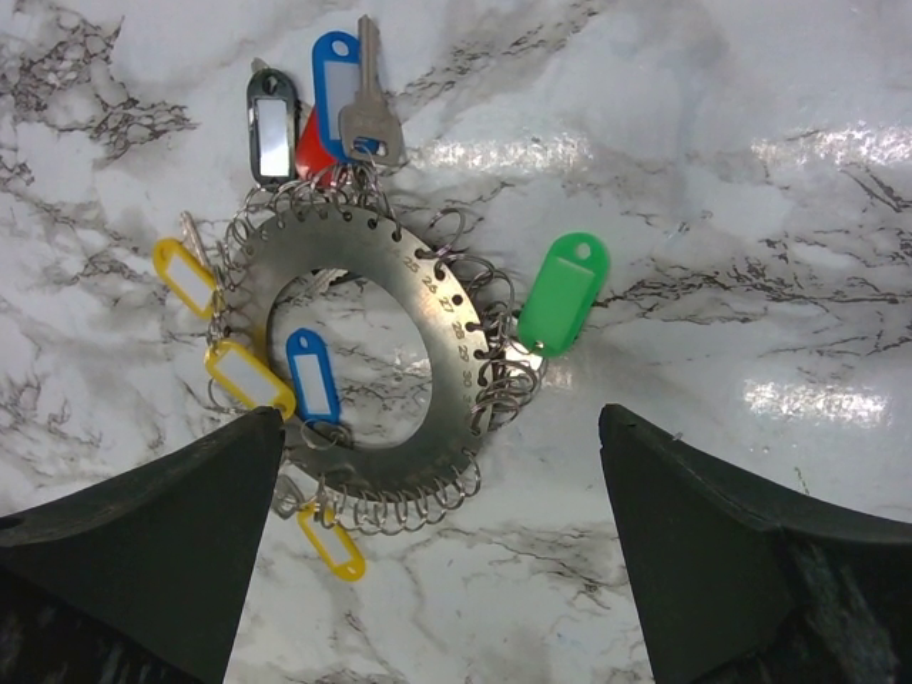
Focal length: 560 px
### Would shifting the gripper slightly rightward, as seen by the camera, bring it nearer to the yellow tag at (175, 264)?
no

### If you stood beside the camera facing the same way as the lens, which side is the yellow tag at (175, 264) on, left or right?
left

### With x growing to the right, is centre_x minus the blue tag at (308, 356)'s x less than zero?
no

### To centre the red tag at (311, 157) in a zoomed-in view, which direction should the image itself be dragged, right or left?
right

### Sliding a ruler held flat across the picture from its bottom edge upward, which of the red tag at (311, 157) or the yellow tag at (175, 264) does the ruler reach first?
the yellow tag

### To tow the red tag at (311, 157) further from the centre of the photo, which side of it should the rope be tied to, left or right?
left

